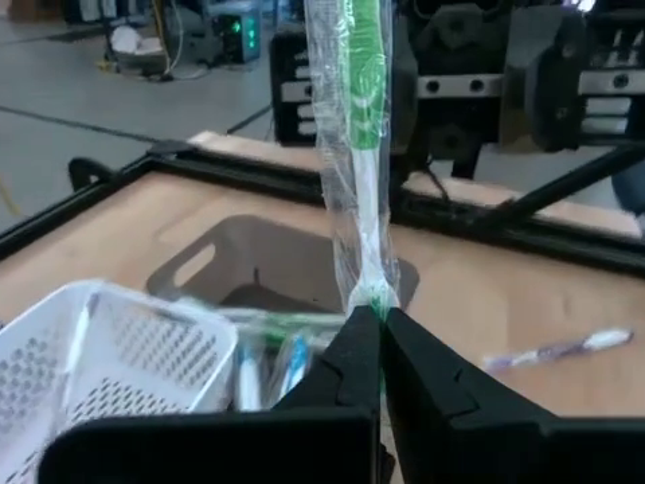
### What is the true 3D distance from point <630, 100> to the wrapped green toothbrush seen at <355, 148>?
167mm

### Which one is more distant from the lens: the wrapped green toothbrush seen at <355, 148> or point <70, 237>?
Point <70, 237>

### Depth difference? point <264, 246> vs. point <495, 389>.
375mm

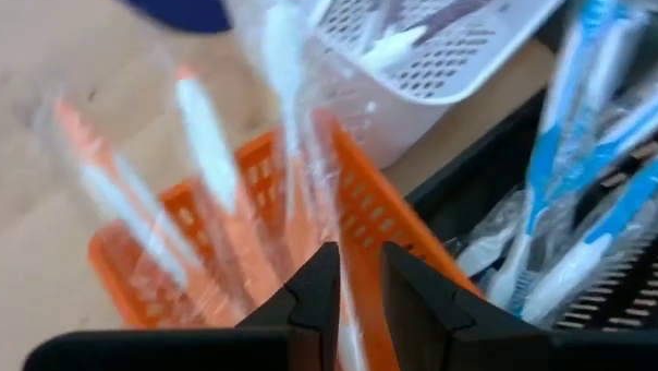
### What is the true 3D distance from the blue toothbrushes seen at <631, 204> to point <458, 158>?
94mm

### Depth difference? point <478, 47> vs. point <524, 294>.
85mm

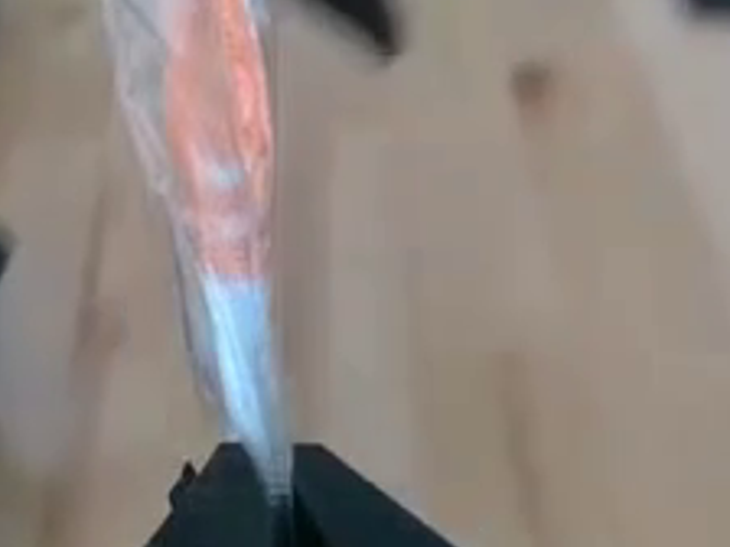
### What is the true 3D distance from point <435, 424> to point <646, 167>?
131mm

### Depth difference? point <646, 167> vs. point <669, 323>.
48mm

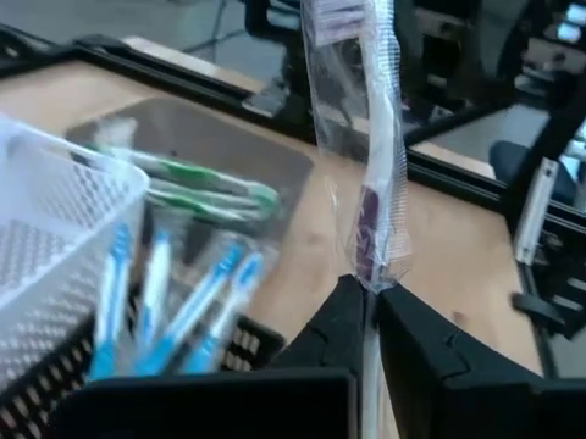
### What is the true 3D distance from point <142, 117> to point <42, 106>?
190mm

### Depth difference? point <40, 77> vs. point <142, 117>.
157mm

